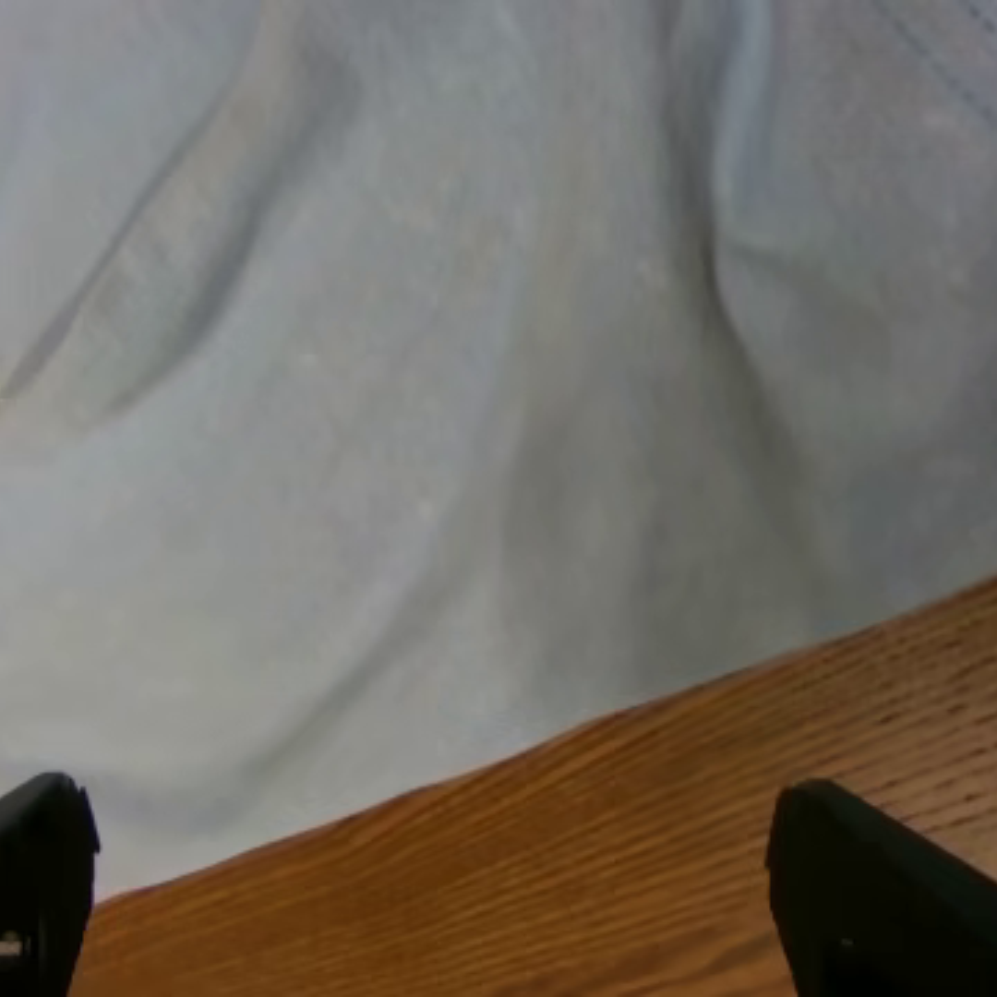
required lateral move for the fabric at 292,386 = left
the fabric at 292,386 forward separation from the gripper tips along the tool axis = 11.2 cm
